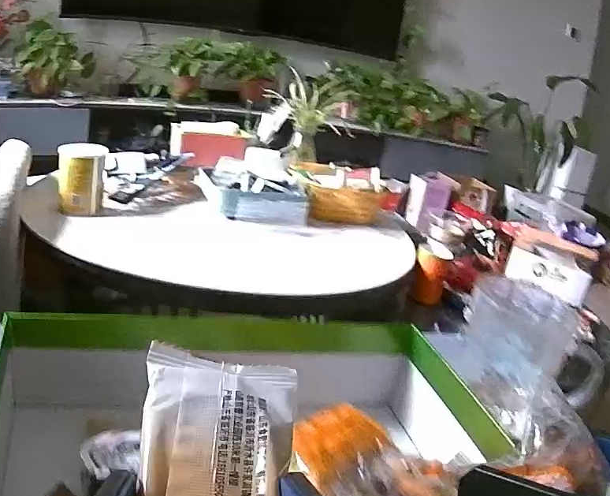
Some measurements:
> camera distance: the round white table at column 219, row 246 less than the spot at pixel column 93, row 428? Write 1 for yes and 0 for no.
0
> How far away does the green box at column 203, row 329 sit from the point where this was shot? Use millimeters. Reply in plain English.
The photo places the green box at column 203, row 329 at a depth of 362 mm.
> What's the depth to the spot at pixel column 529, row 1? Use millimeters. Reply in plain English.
By my estimate, the spot at pixel column 529, row 1 is 3050 mm from the camera.
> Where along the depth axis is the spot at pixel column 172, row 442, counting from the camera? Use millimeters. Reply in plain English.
The spot at pixel column 172, row 442 has a depth from the camera of 151 mm.
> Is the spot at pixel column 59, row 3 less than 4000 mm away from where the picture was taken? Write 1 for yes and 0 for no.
1
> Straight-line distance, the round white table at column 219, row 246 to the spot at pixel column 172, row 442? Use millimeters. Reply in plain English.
From the round white table at column 219, row 246 to the spot at pixel column 172, row 442 it is 796 mm.
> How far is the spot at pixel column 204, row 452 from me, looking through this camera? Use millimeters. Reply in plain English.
The spot at pixel column 204, row 452 sits 150 mm from the camera.
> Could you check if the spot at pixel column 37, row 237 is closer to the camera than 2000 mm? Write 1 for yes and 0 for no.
1
